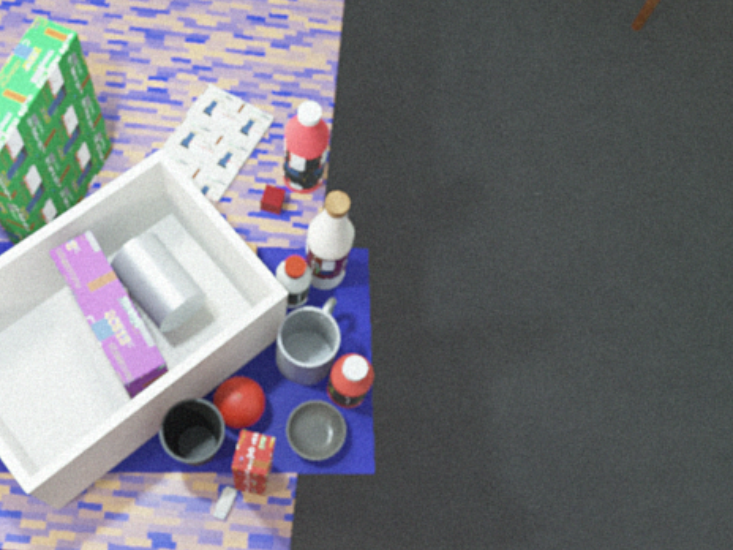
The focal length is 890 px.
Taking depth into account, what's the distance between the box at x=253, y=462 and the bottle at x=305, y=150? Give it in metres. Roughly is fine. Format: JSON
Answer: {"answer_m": 0.4}
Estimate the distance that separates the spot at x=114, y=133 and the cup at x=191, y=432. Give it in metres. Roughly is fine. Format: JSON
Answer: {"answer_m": 0.5}
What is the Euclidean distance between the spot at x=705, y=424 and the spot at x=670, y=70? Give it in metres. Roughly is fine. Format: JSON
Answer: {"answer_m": 0.9}
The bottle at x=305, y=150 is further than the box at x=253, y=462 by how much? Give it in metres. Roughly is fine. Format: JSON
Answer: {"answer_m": 0.2}
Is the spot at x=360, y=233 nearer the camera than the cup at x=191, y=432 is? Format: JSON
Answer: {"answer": false}
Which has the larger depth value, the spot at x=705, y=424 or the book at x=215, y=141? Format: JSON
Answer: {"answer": "spot at x=705, y=424"}
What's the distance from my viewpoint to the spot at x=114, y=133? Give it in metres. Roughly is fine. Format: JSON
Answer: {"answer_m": 1.4}
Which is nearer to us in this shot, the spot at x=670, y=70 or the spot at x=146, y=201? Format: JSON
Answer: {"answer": "spot at x=146, y=201"}
